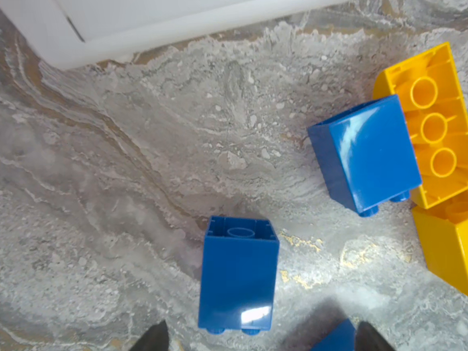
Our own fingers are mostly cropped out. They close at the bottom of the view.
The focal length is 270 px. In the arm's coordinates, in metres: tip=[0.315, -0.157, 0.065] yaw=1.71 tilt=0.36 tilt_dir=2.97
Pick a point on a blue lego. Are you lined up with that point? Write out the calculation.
Blue lego: pixel (242, 241)
Going straight down, the gripper lands at: (255, 298)
Gap right in the picture ≈ -0.006 m
Gap up in the picture ≈ 0.025 m
Picture right, in the arm's axes = (cos(yaw), sin(yaw)) = (cos(1.71), sin(1.71)) = (-0.139, 0.990)
Picture up, in the arm's axes = (-sin(yaw), cos(yaw)) = (-0.990, -0.139)
Move = gap right * picture right + gap up * picture up = -0.006 * (-0.139, 0.990) + 0.025 * (-0.990, -0.139) = (-0.024, -0.009) m
New position = tip + move = (0.315, -0.157) + (-0.024, -0.009) = (0.291, -0.166) m
Distance to move = sqrt((-0.024)^2 + (-0.009)^2) = 0.026 m
Lined up (within 0.02 m)? 0.026 >= 0.02, so no
